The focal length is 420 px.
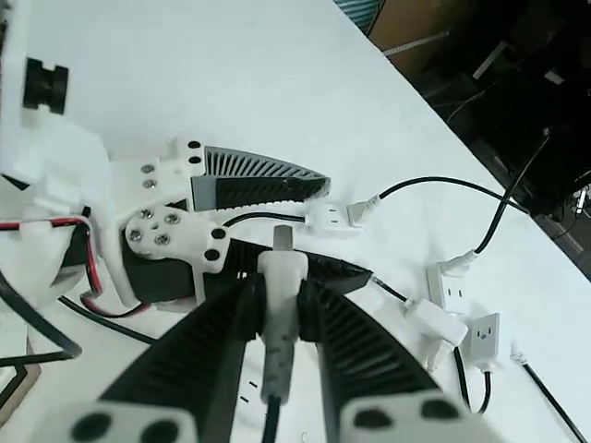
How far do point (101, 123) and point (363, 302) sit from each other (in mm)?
298

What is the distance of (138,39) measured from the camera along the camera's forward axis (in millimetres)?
460

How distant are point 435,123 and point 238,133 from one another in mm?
256

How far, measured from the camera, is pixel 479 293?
0.428 meters

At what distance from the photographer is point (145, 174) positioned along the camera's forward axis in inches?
6.78

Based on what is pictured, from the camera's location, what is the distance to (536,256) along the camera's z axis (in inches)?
18.64

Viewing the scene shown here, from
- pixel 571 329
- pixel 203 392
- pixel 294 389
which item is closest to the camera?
pixel 203 392

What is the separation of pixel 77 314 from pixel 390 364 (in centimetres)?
29.1

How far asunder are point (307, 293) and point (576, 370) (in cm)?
42.8

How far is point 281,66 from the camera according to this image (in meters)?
0.501

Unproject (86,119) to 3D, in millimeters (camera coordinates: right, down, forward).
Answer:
(-191, -90, 395)

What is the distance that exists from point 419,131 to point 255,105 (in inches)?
8.06

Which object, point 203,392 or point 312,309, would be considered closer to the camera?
point 203,392

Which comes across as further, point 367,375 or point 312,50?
point 312,50

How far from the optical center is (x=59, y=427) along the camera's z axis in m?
0.068

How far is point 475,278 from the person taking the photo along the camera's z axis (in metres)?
0.435

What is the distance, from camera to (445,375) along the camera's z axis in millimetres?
375

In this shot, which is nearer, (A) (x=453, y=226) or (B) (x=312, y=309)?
(B) (x=312, y=309)

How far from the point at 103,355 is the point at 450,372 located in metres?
0.290

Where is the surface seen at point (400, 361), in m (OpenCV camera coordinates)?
(0.024, 0.032, 0.091)

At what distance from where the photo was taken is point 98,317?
31.8cm

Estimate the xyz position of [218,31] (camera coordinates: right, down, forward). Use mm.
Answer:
(-85, -218, 500)

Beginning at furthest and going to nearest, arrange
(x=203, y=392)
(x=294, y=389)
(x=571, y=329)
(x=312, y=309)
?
1. (x=571, y=329)
2. (x=294, y=389)
3. (x=312, y=309)
4. (x=203, y=392)
